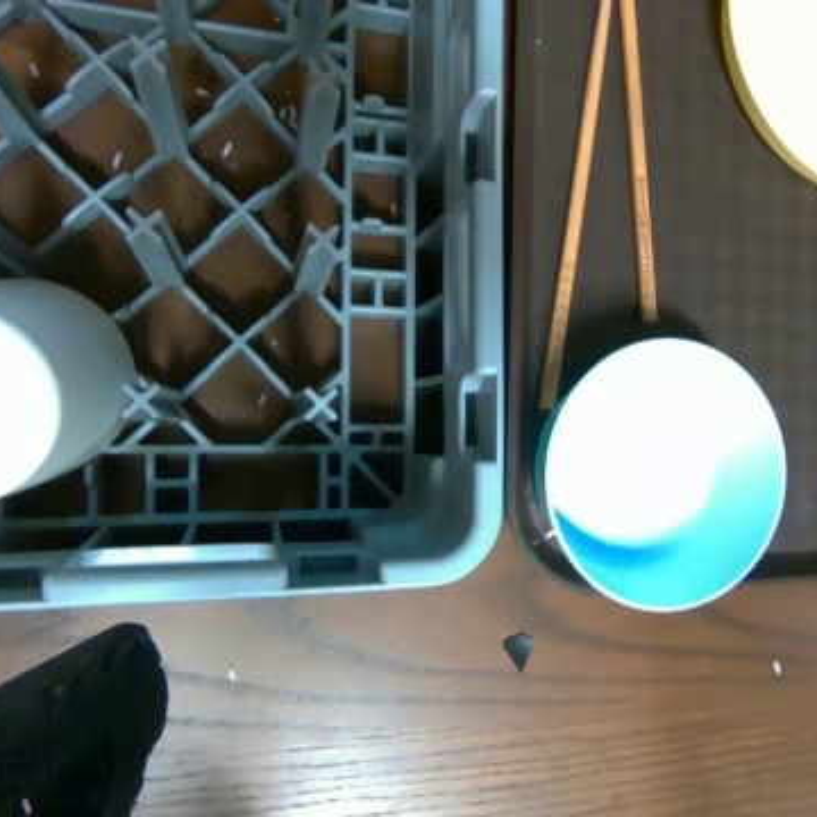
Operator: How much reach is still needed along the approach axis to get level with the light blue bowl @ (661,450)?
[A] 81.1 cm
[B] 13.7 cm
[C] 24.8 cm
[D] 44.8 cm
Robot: [C]
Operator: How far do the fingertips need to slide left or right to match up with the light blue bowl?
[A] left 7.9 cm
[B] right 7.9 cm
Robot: [B]
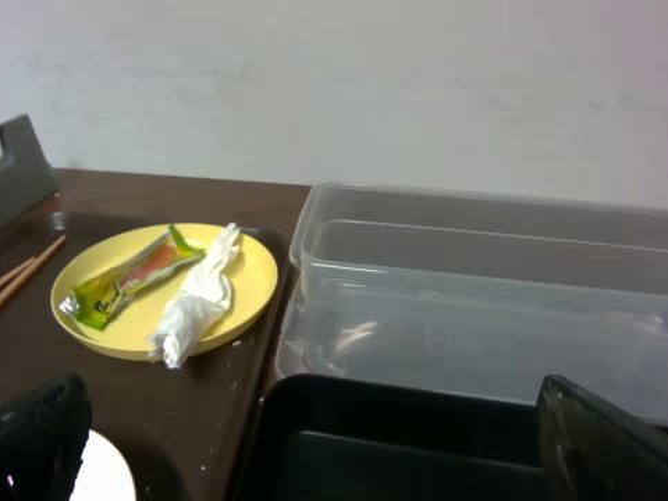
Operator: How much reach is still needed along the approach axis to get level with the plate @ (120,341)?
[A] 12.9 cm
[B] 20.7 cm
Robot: [B]
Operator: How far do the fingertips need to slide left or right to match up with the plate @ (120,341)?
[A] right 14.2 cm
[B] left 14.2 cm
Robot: [B]
